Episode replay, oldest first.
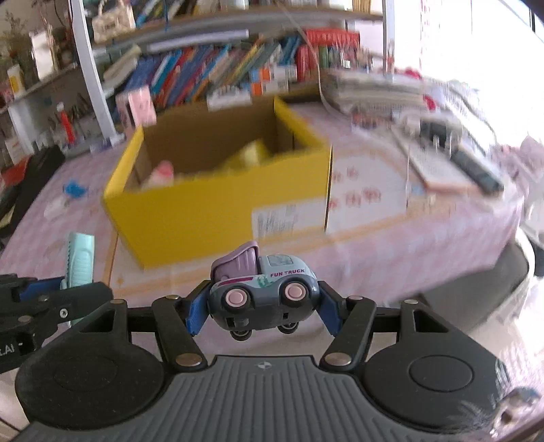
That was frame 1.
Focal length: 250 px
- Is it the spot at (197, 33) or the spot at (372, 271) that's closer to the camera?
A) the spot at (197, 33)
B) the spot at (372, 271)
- B
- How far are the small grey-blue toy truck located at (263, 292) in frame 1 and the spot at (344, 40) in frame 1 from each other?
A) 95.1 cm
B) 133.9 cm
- A
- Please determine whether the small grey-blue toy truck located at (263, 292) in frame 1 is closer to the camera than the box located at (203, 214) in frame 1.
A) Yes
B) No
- A
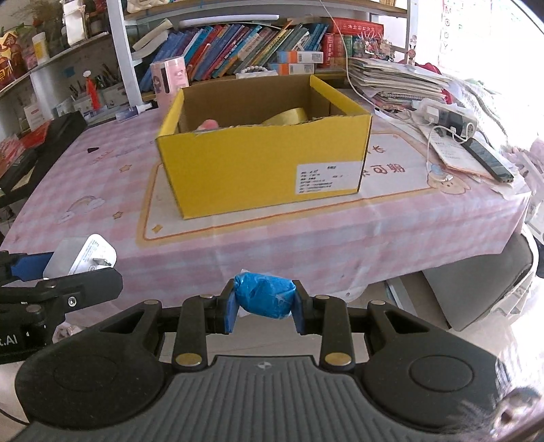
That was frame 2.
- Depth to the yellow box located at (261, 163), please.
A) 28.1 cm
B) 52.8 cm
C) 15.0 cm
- A
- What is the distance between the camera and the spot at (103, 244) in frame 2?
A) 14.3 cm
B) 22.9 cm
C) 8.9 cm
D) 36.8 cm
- A
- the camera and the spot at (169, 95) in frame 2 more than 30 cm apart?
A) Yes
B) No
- A
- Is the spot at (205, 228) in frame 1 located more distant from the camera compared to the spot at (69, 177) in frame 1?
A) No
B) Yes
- A
